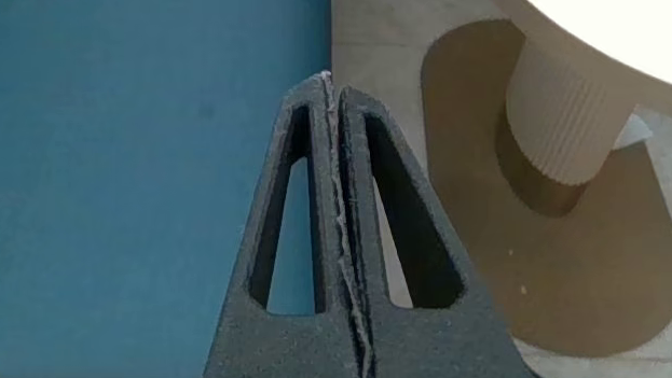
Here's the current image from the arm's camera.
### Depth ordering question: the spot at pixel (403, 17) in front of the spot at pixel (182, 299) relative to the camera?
No

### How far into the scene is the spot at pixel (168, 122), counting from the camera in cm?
Close to 66.7 cm.

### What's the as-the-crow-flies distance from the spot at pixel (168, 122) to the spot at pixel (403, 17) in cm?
Around 86.9 cm, point to point.

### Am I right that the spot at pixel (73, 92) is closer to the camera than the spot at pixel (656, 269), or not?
Yes

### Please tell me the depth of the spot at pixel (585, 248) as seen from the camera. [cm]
The camera is 109.1 cm from the spot at pixel (585, 248).

